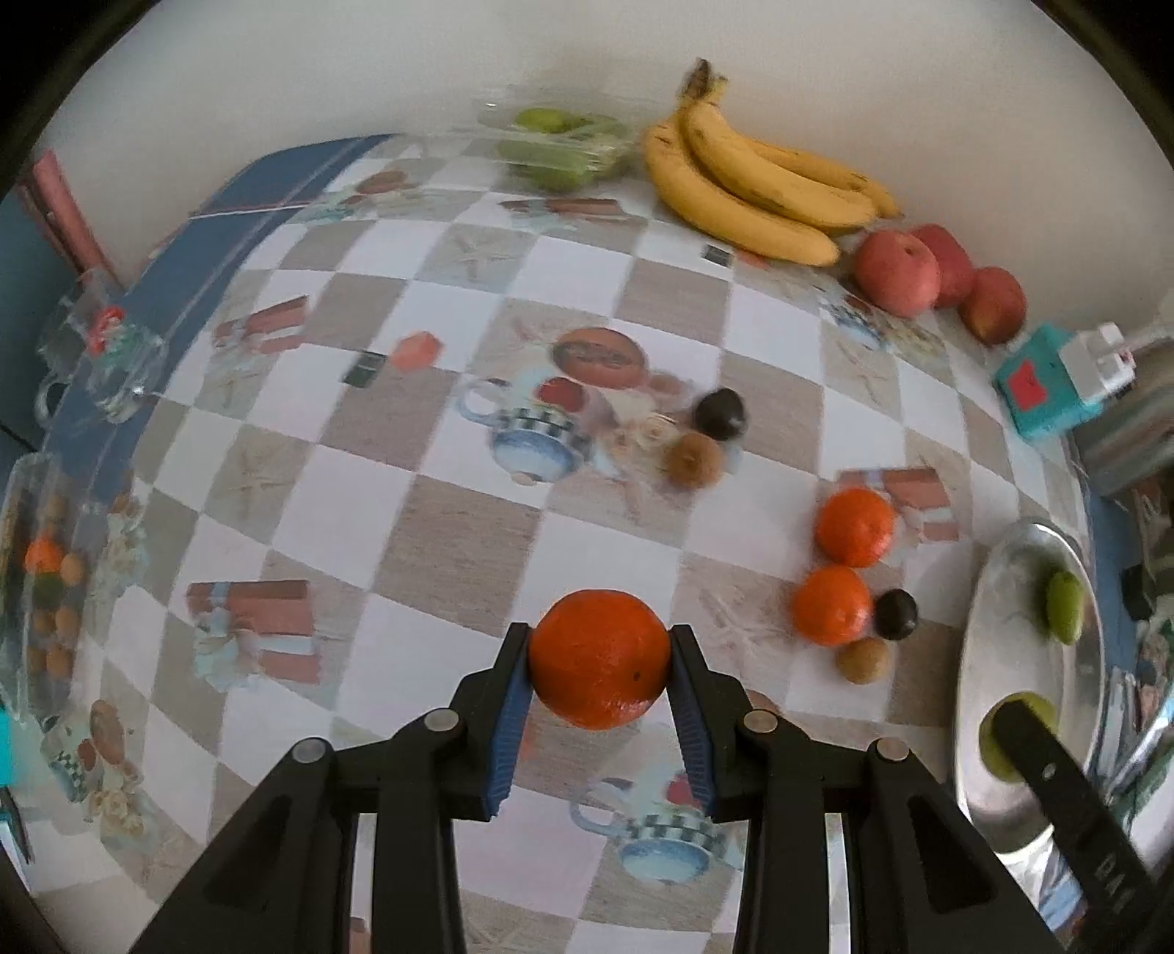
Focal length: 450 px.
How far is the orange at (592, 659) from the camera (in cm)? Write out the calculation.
True size ≈ 3.3 cm
Opposite edges: (528, 659), (669, 659)
Apparent size = 669 - 528 = 141 px
Depth = focal length × true size / apparent size = 450 × 3.3 / 141 = 10.5 cm
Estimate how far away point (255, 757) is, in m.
0.155
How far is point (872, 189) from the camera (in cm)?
24.1
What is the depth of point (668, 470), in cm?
22.0
